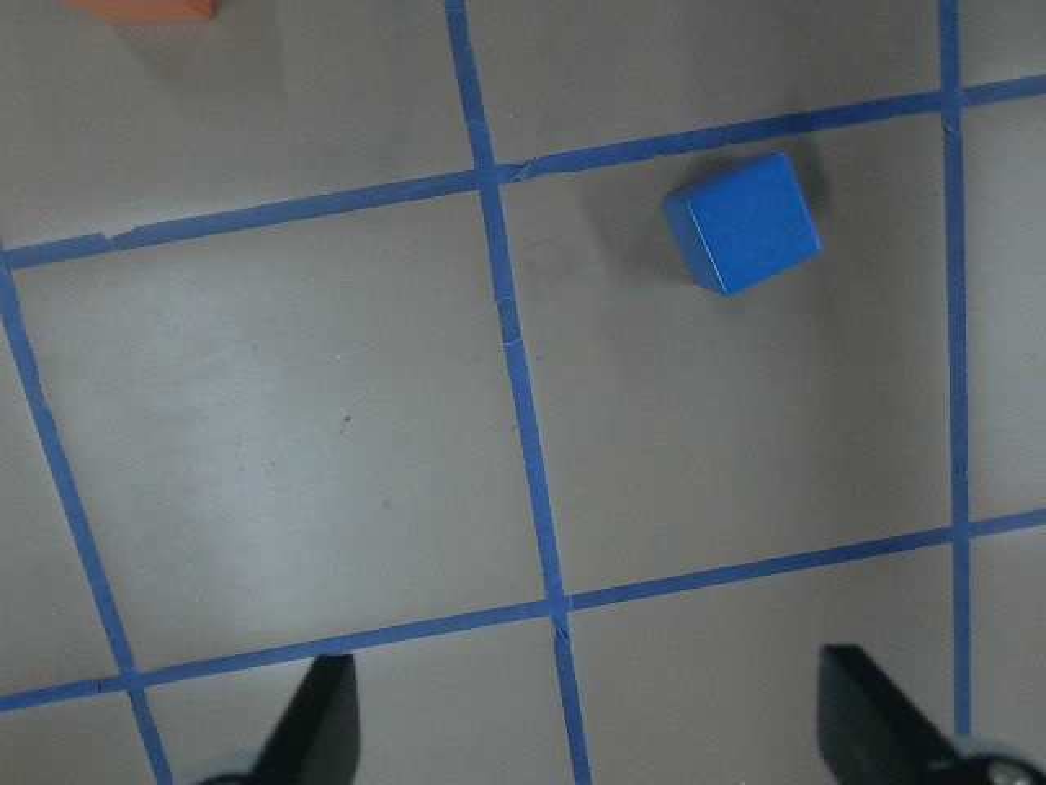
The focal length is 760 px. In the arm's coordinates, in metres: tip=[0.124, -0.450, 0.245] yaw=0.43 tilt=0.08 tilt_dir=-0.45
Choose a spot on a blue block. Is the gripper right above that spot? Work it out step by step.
Blue block: at (742, 228)
Going straight down, the gripper lands at: (524, 419)
Offset right in the image ≈ 0.097 m
Offset up in the image ≈ 0.095 m
Image right, in the arm's axes = (cos(yaw), sin(yaw)) = (cos(0.43), sin(0.43)) = (0.909, 0.417)
Image up, in the arm's axes = (-sin(yaw), cos(yaw)) = (-0.417, 0.909)
Move = offset right × image right + offset up × image up = 0.097 × (0.909, 0.417) + 0.095 × (-0.417, 0.909) = (0.049, 0.127) m
Target = tip + move = (0.124, -0.450) + (0.049, 0.127) = (0.173, -0.323) m
Length of the move = √(0.049² + 0.127²) = 0.136 m
Lined up (within 0.02 m)? 0.136 ≥ 0.02, so no
